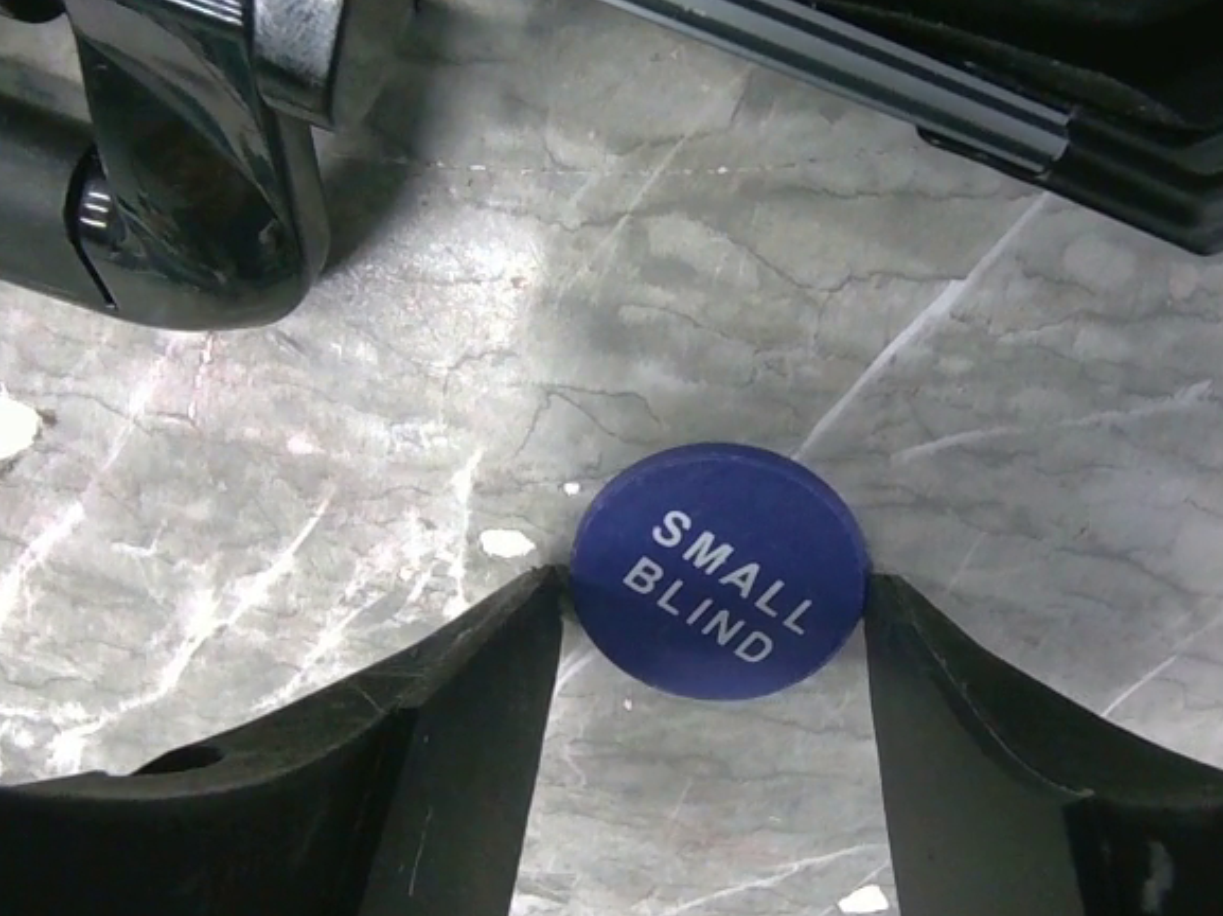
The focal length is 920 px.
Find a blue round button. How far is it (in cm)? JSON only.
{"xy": [717, 556], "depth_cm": 14.5}
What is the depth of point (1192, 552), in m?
0.15
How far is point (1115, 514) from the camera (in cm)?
14.5
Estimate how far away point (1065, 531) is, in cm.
14.7
